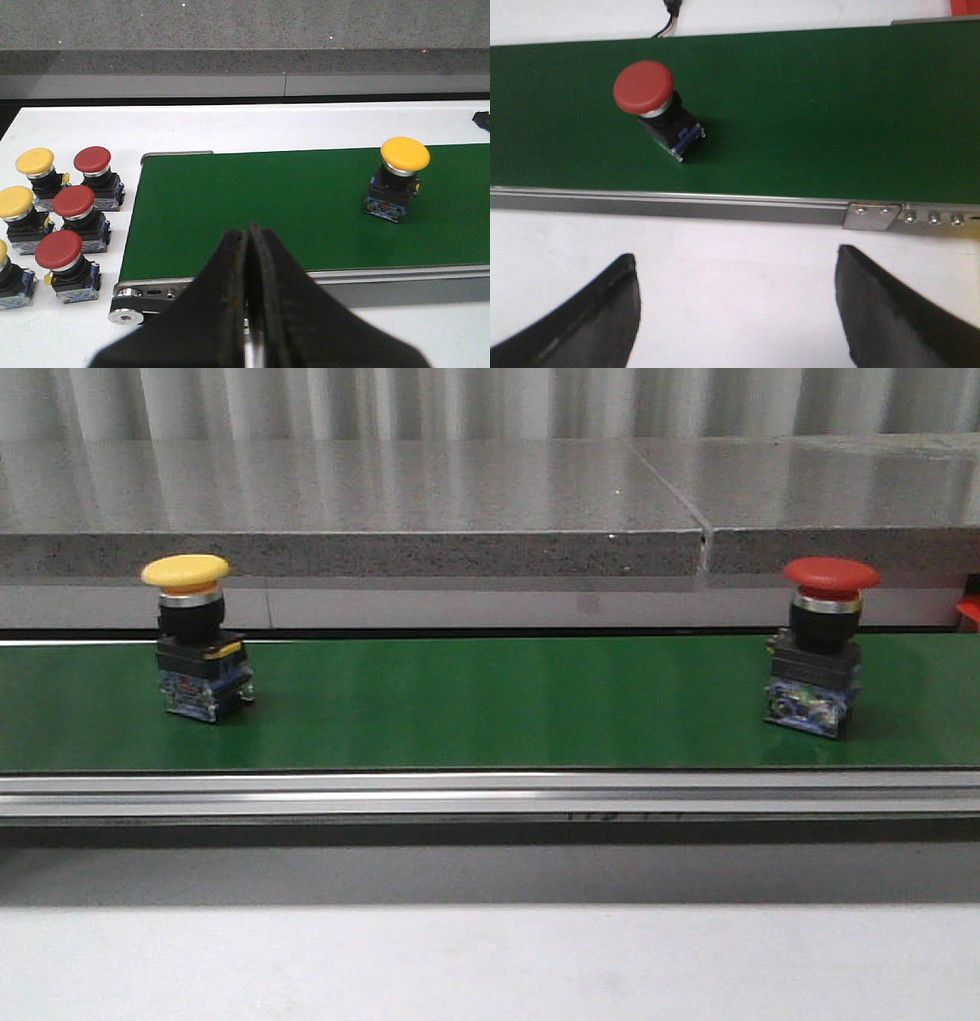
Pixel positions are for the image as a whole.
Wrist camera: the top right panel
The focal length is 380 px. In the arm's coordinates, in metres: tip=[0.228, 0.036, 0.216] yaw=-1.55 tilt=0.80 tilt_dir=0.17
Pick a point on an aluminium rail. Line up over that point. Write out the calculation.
Aluminium rail: at (720, 206)
Where the gripper would land: (780, 320)
Gap right in the picture: about -0.039 m
Gap up in the picture: about 0.080 m
Picture right, in the arm's axes = (cos(yaw), sin(yaw)) = (cos(-1.55), sin(-1.55)) = (0.021, -1.000)
Picture up, in the arm's axes = (-sin(yaw), cos(yaw)) = (1.000, 0.021)
Move = gap right * picture right + gap up * picture up = -0.039 * (0.021, -1.000) + 0.080 * (1.000, 0.021) = (0.079, 0.041) m
Target = tip + move = (0.228, 0.036) + (0.079, 0.041) = (0.307, 0.077) m
Distance to move = sqrt(0.079^2 + 0.041^2) = 0.089 m
Lined up already (within 0.02 m)? 0.089 >= 0.02, so no
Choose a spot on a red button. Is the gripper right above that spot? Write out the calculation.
Red button: at (655, 103)
Where the gripper would land: (780, 320)
Gap right in the picture: about -0.055 m
Gap up in the picture: about 0.106 m
Picture right, in the arm's axes = (cos(yaw), sin(yaw)) = (cos(-1.55), sin(-1.55)) = (0.021, -1.000)
Picture up, in the arm's axes = (-sin(yaw), cos(yaw)) = (1.000, 0.021)
Move = gap right * picture right + gap up * picture up = -0.055 * (0.021, -1.000) + 0.106 * (1.000, 0.021) = (0.105, 0.057) m
Target = tip + move = (0.228, 0.036) + (0.105, 0.057) = (0.333, 0.093) m
Distance to move = sqrt(0.105^2 + 0.057^2) = 0.119 m
Lined up (within 0.02 m)? 0.119 >= 0.02, so no
